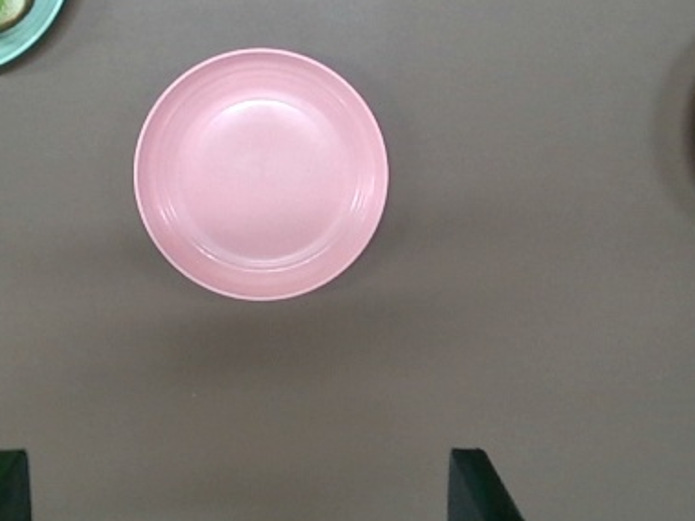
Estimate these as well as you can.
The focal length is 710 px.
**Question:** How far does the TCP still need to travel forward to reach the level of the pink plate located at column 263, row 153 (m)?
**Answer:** 0.415 metres

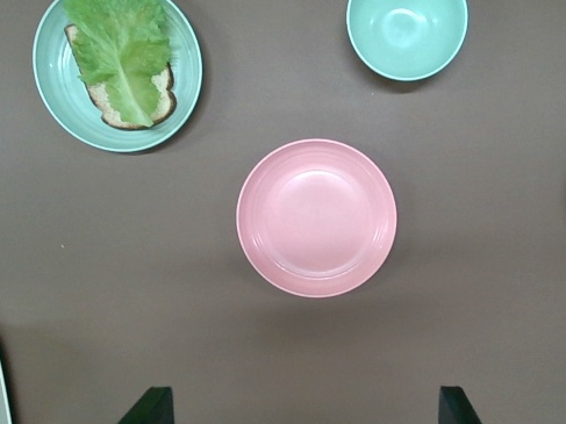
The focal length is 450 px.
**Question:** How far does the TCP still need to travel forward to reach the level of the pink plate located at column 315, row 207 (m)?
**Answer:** 0.418 metres

